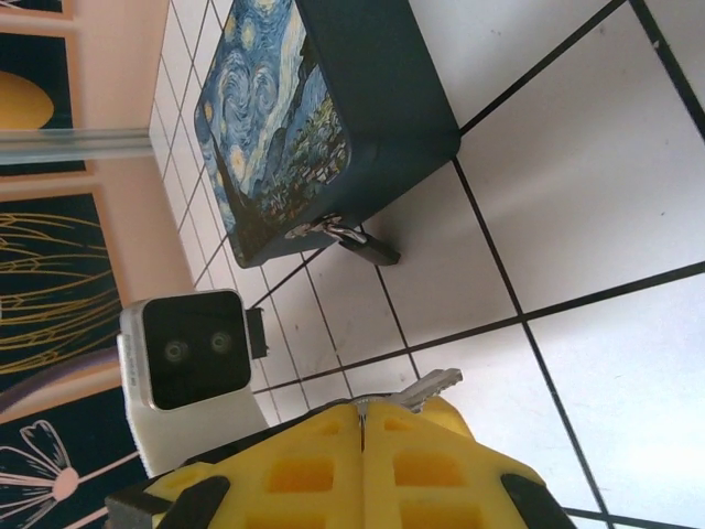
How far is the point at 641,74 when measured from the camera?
156 mm

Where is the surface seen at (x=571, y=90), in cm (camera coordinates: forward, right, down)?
(17.7, 9.0, -7.3)

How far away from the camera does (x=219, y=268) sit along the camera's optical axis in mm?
612

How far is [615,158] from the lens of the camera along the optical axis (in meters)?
0.169

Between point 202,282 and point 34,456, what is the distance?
0.345 metres

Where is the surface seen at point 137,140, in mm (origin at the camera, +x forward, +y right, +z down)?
(824, -410, -245)

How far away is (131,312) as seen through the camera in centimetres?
15.4

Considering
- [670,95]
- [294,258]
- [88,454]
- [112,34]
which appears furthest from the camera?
[88,454]

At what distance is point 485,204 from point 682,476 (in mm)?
142

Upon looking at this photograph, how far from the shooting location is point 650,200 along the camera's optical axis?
162mm

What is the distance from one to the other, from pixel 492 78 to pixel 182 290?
71.4cm

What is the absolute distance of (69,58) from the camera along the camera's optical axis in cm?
62.6

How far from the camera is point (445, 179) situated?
0.791 feet

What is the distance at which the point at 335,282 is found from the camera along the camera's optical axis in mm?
362

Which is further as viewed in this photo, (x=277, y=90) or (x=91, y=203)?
(x=91, y=203)

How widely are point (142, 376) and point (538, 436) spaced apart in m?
0.193

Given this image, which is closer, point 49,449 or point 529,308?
point 529,308
